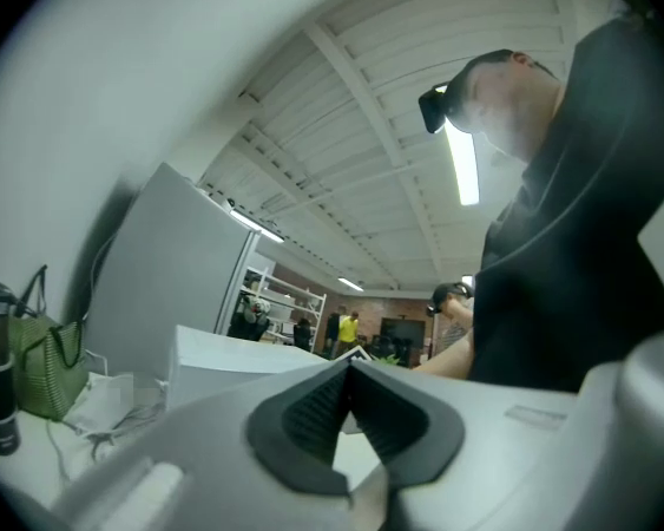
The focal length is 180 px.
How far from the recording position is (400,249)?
3.44 metres

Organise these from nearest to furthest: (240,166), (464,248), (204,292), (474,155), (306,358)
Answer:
1. (306,358)
2. (204,292)
3. (474,155)
4. (240,166)
5. (464,248)

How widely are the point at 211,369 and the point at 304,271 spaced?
413.6cm

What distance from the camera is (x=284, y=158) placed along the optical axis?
207.3cm

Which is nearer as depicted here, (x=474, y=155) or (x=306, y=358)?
(x=306, y=358)

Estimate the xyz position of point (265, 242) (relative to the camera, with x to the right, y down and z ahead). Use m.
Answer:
(-1.558, -0.550, 4.088)

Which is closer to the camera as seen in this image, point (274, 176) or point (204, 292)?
point (204, 292)

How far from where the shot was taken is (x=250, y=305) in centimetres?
198.1

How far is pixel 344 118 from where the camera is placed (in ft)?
4.75

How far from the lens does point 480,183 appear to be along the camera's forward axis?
1.57m

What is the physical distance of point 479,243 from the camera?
251.8 centimetres

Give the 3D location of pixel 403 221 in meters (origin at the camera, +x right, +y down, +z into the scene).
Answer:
(1.123, -0.704, 2.647)

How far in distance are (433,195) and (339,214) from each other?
1484 millimetres

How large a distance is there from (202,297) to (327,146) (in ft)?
6.31

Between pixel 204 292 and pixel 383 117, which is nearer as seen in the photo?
pixel 204 292

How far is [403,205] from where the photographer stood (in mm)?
2341

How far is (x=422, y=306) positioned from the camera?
3893 mm

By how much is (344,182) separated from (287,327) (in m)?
2.78

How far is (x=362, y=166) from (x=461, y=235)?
195.1 centimetres

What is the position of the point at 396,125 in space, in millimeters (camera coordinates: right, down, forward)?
(588, -1316, 1374)

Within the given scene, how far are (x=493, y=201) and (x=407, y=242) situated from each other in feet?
5.33

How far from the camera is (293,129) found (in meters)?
1.67

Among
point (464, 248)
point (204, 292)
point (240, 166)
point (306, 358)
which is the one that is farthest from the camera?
point (464, 248)
